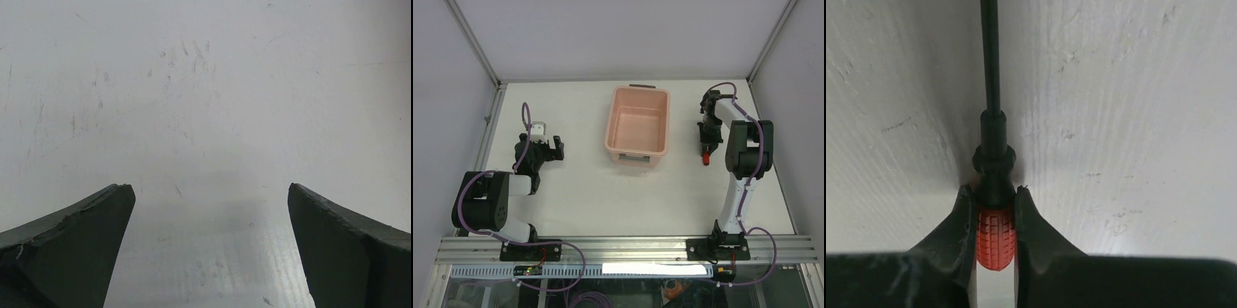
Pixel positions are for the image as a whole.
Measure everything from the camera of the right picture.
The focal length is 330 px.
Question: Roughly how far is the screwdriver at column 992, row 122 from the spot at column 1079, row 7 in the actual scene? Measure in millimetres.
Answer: 44 millimeters

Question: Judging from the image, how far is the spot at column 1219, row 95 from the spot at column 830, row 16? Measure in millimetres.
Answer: 133 millimeters

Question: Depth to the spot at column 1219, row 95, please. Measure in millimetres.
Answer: 127 millimeters

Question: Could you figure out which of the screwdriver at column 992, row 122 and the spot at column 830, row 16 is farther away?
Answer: the screwdriver at column 992, row 122

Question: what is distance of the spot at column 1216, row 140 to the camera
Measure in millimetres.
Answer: 149 millimeters

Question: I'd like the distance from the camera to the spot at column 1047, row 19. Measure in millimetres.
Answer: 92 millimeters

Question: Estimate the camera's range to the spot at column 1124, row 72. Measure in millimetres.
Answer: 112 millimeters

